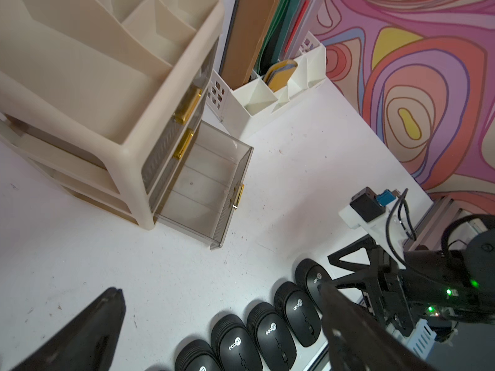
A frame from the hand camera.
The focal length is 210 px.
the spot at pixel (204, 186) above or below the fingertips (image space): Above.
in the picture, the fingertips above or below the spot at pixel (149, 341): Above.
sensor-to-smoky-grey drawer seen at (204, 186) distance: 41.5 cm.
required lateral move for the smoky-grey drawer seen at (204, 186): Left.
